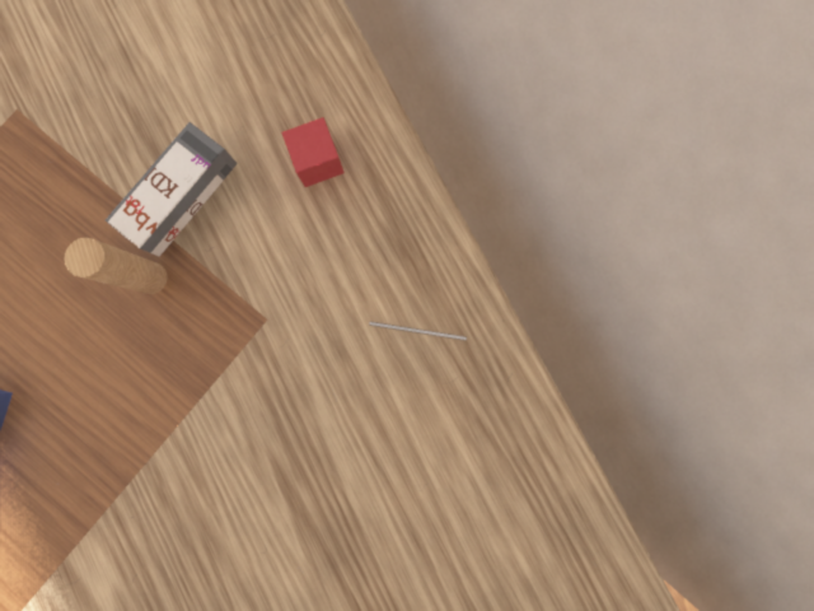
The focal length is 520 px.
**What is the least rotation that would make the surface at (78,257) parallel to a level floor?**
0°.

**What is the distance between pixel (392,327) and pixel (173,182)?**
190 mm.

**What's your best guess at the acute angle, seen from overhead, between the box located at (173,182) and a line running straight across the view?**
52°.

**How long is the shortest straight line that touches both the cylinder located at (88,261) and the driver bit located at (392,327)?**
159 mm.

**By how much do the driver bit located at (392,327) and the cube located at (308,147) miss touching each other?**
115 mm.

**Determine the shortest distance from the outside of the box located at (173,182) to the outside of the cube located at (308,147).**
43 mm.

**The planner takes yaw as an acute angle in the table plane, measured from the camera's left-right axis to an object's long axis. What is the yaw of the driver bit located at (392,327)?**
9°.

